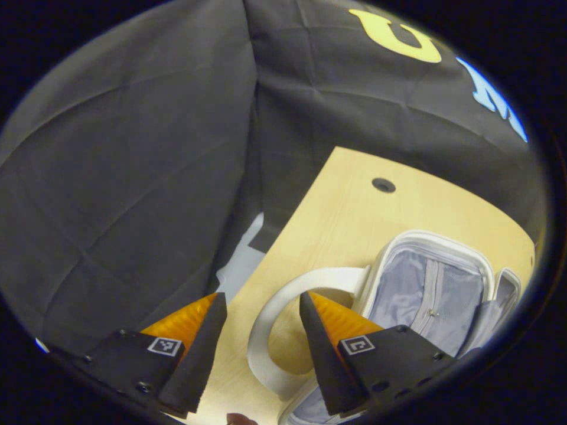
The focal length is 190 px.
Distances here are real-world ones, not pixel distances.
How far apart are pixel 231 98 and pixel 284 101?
0.26 meters

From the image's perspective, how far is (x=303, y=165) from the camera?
0.92 metres

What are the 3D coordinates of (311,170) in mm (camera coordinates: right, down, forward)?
(143, -239, 916)

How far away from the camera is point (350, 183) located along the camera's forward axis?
1.358 feet

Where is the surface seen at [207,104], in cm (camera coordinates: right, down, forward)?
(-25.3, -43.5, 52.4)

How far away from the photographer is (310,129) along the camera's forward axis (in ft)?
2.58

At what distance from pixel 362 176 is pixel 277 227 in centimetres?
87.3

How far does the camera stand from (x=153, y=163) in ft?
1.40

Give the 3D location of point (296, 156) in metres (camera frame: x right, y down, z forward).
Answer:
(0.068, -0.319, 0.906)

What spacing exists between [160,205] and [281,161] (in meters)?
0.66

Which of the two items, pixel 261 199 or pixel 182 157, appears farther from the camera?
pixel 261 199

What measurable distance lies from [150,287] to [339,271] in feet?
2.15

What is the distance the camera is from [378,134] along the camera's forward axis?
65.2 centimetres

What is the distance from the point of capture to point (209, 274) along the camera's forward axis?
0.82 meters

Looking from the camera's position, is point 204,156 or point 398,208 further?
point 204,156

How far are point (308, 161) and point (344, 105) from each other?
0.36 m

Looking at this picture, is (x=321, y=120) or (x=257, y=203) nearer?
(x=321, y=120)

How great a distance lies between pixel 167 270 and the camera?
1.874 feet

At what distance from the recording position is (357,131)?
2.275 feet

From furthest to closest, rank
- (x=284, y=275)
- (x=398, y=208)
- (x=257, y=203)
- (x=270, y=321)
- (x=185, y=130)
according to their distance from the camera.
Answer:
(x=257, y=203), (x=185, y=130), (x=398, y=208), (x=284, y=275), (x=270, y=321)

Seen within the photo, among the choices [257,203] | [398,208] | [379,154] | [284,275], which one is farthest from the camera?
[257,203]

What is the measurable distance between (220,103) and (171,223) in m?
0.53

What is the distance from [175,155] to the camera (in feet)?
1.61
